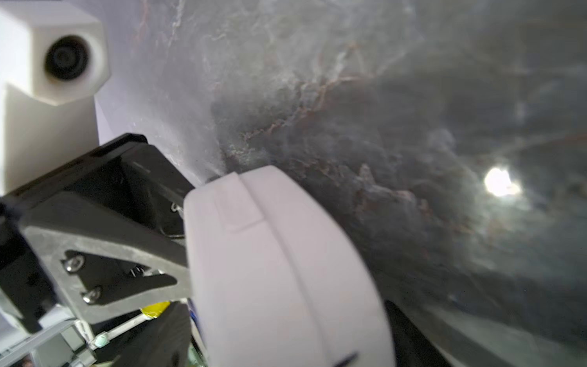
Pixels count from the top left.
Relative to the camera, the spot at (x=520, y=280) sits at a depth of 66 millimeters.
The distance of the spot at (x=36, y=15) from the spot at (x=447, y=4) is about 122 millimeters.
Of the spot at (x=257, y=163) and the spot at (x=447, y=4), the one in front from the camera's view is the spot at (x=447, y=4).
